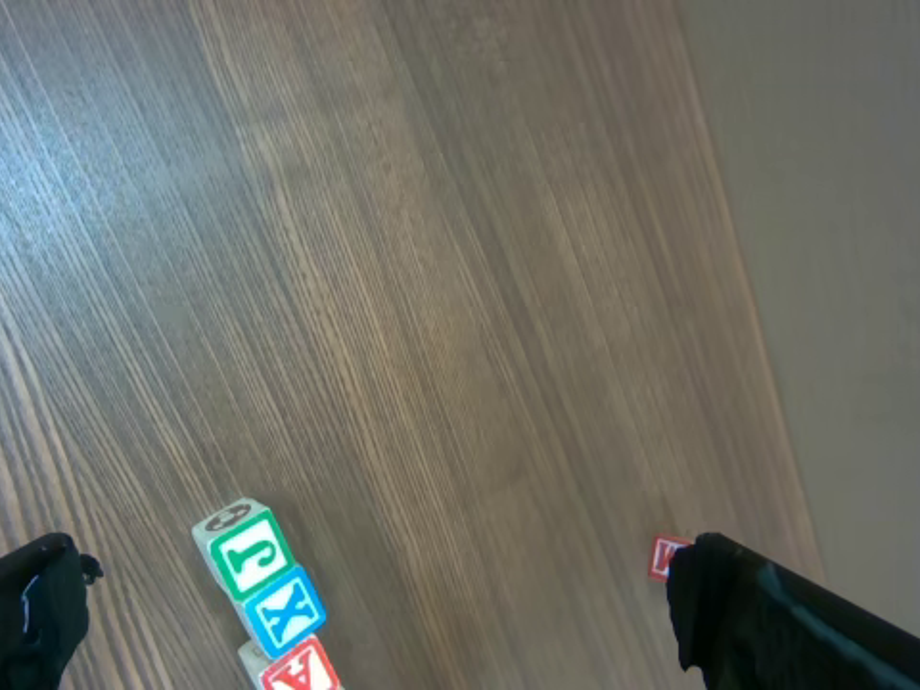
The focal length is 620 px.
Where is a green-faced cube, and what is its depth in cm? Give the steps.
Pixel: (240, 539)
Edge pixels: (222, 509), (266, 585)
Size in pixels = √((266 - 222)² + (585 - 509)²) = 88 px
Physical size ≈ 3.8 cm
Depth = focal length × physical size / size in pixels = 620 × 3.8 / 88 = 26.8 cm
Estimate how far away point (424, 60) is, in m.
0.354
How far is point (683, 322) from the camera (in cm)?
46.0
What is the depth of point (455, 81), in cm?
36.5
